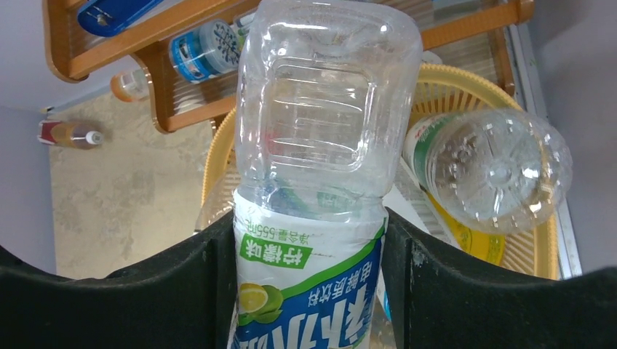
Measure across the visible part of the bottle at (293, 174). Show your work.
Actual span ~ 6.0 cm
Edge pixels: (237, 170), (391, 183)
Span in the image = sqrt((391 - 237)**2 + (183 - 170)**2) = 155 px
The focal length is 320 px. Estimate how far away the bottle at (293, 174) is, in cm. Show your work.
Distance = focal length * actual span / span in the image = 320 * 6.0 / 155 = 12.4 cm
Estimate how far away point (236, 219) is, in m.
0.117
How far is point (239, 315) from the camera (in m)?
0.120
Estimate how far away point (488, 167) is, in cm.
14.7
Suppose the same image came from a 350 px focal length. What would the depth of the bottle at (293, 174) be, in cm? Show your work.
Distance = focal length * actual span / span in the image = 350 * 6.0 / 155 = 13.5 cm
